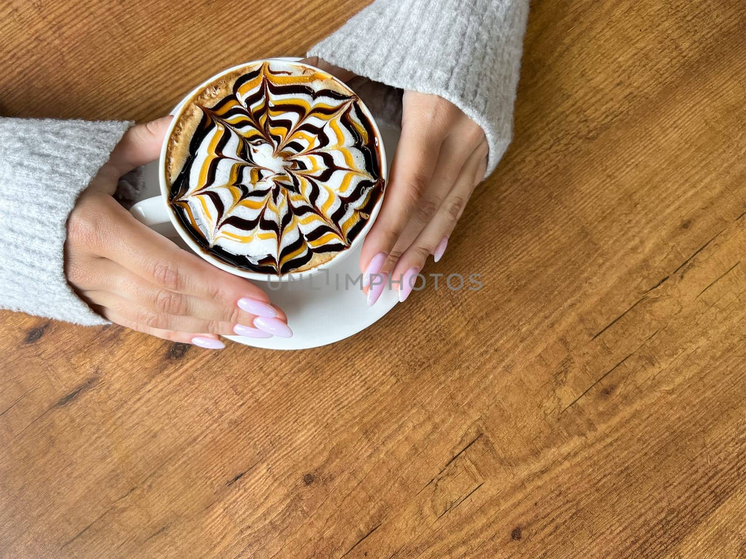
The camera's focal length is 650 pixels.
Q1. What's the depth of the white ceramic cup at (166, 212) in this frame, in millimetres? Number only.
A1. 317

Q2. What's the depth of the white saucer at (312, 294) in this frame, in millimetres? Number only.
A2. 353

Q3. What's the depth of the surface at (358, 42) in this frame, in millimetres? Number only.
A3. 344

Q4. What's the depth of the surface at (621, 33) in this frame, in millimetres? Number only.
A4. 395

Q5. What's the depth of the surface at (737, 241) in this frame, in millimetres? Number only.
A5. 386

Q6. What's the depth of the surface at (425, 430) in this frame, in millimetres? Number only.
A6. 384

